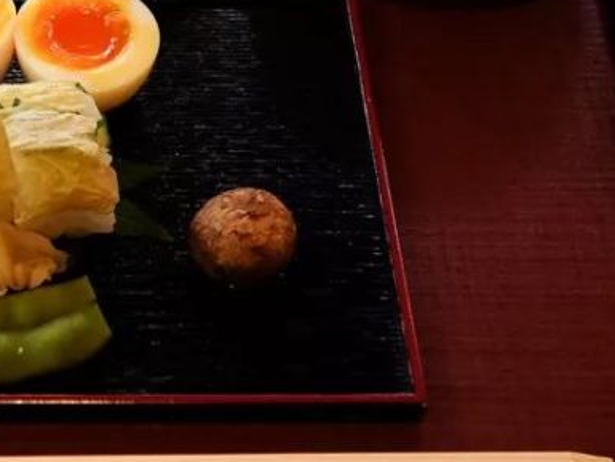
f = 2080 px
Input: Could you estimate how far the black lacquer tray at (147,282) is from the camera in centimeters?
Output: 58.1cm
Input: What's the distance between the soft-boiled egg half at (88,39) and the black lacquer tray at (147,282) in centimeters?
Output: 8.1cm
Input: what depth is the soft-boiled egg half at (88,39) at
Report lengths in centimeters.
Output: 62.0cm
